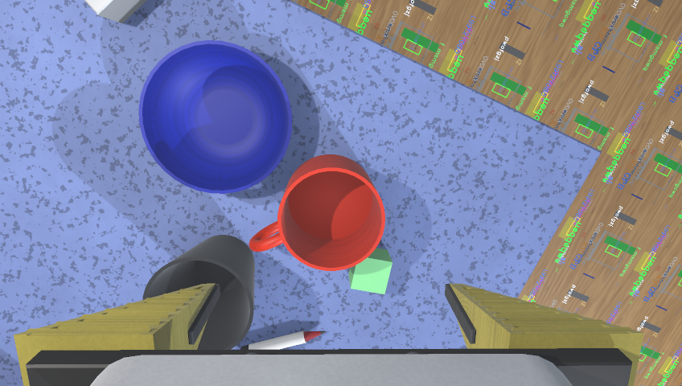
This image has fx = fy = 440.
(1) Under 60 cm from my fingertips to the cube @ (371,273)? (Y/N)
Solution: Y
(2) What two moves in the plane at right angles to the fingers would put the TCP in line with the bowl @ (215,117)?
Solution: left 11.2 cm / up 3.7 cm
(3) Teleop check — nudging the hand 50 cm forward, would it still be short of the marker? (Y/N)
Solution: N
(4) tell me up or down in the wrist image to point at the cup @ (233,295)
Solution: down
(5) Would a 60 cm advance of the TCP along its approach vector fall short of the mug @ (326,215)? (Y/N)
Solution: N
(6) Up-down offset from the TCP line to the marker, per the wrist camera?
Solution: down 19.6 cm
(7) Are the gripper fingertips closer than 63 cm to pixel (52,137)? (Y/N)
Solution: Y
